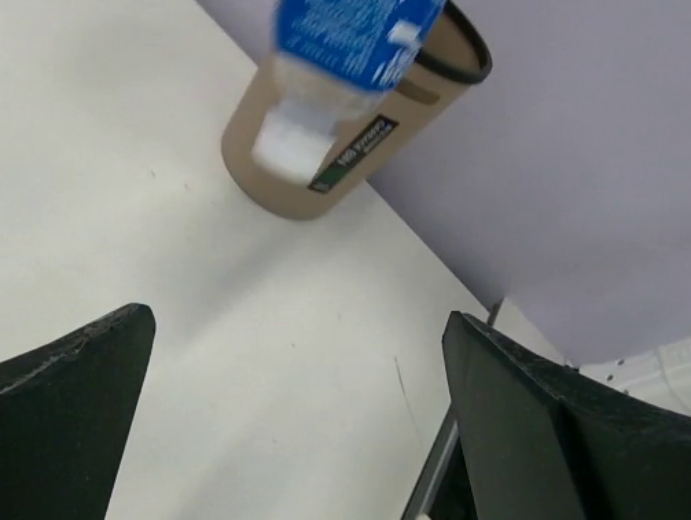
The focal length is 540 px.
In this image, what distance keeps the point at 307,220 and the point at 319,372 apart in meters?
0.192

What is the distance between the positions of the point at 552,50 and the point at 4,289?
0.616 m

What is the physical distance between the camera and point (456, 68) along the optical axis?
0.471 metres

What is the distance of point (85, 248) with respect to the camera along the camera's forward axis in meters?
0.443

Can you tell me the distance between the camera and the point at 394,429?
548mm

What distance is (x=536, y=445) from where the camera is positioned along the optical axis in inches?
3.50

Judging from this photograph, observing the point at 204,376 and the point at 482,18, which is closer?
the point at 204,376

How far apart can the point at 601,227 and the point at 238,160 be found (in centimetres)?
46.5

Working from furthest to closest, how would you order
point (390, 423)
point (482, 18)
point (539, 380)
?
1. point (482, 18)
2. point (390, 423)
3. point (539, 380)

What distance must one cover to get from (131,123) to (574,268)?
1.932ft

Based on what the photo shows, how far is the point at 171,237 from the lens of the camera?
0.504 m

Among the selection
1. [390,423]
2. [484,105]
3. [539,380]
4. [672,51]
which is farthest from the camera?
[484,105]

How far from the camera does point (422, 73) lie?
0.460 m

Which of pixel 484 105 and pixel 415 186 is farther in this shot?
pixel 415 186

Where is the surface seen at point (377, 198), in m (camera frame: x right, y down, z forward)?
(0.043, -0.086, 0.762)

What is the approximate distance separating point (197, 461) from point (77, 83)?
0.394m

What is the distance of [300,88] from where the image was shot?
8.50 inches

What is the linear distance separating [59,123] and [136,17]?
0.771ft

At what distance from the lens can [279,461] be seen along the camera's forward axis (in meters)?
0.449

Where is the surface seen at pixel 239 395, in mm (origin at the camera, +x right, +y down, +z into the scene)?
(-91, 116, 460)

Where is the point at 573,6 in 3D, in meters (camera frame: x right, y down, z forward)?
(0.254, -0.283, 0.611)

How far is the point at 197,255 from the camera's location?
1.683 ft

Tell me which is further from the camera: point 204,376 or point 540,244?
point 540,244
